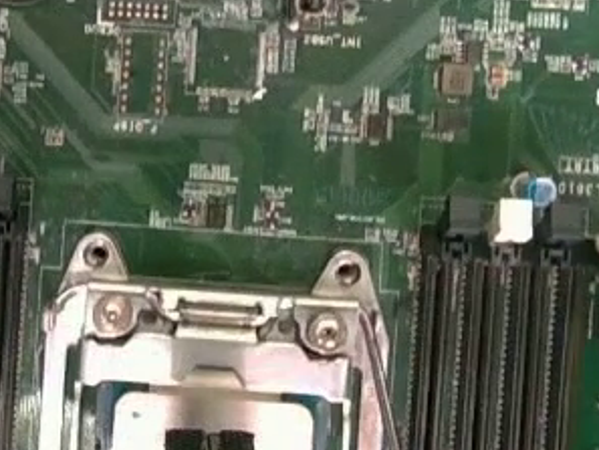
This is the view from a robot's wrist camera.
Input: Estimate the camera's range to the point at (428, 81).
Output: 18.3 centimeters
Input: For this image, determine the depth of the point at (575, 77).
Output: 18.8 centimeters
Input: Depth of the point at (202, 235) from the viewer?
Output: 17.8 centimeters
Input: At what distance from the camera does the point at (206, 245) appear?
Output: 17.9 centimeters
